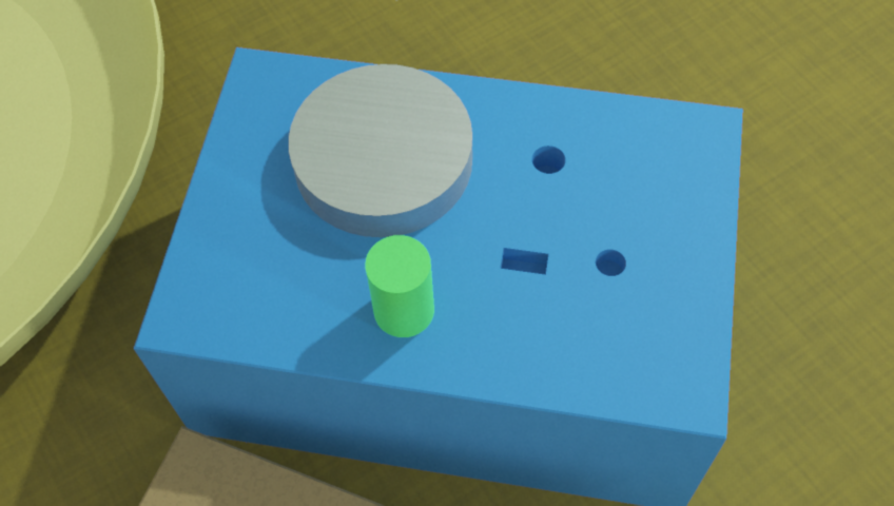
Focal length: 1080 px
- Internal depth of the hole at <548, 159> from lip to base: 1.0 centimetres
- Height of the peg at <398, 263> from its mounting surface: 2.5 centimetres
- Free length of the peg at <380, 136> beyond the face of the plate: 1.1 centimetres
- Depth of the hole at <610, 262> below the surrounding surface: 0.6 centimetres
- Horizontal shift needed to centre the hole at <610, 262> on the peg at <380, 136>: 7.0 centimetres
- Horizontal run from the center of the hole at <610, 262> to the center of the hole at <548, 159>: 3.6 centimetres
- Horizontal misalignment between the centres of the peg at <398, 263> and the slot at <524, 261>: 3.5 centimetres
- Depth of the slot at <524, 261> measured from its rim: 0.6 centimetres
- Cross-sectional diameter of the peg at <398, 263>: 1.6 centimetres
